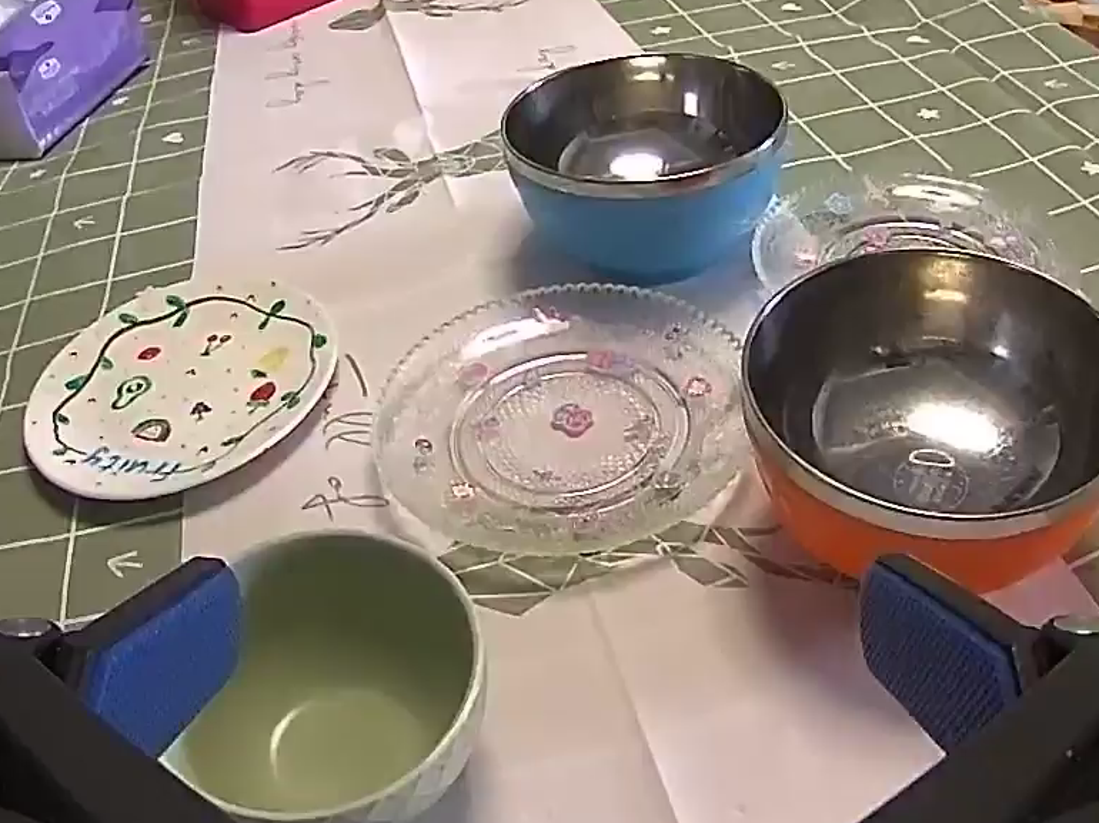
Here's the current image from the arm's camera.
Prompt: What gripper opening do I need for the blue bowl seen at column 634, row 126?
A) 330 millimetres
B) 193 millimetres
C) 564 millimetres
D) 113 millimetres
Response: D

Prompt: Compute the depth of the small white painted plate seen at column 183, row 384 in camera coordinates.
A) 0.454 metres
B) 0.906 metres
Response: A

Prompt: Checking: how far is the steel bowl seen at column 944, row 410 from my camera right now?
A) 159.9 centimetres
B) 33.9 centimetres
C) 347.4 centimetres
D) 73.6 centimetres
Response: B

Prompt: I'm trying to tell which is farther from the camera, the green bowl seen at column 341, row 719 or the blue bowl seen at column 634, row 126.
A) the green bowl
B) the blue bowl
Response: B

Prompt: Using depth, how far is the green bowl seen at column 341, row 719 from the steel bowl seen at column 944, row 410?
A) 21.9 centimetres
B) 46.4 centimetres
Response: A

